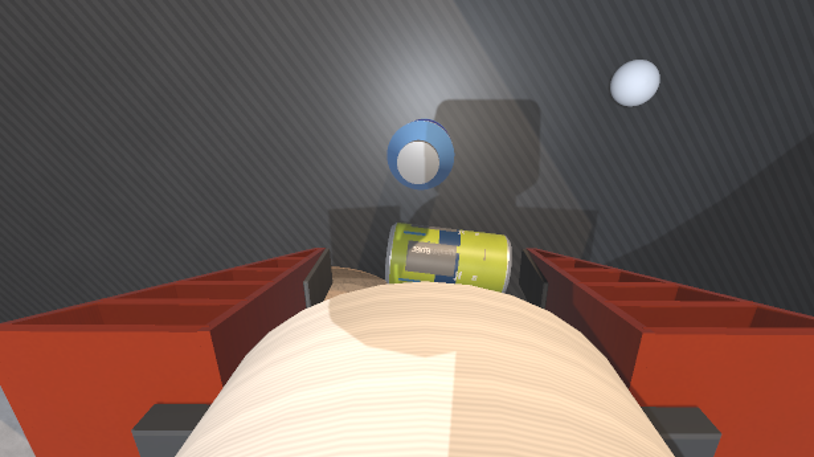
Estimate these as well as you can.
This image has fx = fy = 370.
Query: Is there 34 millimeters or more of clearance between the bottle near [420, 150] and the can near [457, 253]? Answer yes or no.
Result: Yes
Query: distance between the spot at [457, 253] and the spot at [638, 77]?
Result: Roughly 221 millimeters
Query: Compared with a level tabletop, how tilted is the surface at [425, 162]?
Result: Roughly 0°
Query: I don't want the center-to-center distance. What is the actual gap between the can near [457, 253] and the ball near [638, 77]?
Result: Roughly 162 millimeters
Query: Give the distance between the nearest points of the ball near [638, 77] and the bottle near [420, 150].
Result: Roughly 155 millimeters
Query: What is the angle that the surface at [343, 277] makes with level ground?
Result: Roughly 35°
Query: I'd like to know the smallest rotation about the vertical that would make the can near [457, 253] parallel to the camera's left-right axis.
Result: Roughly 6°
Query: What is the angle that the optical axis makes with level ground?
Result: Roughly 72°
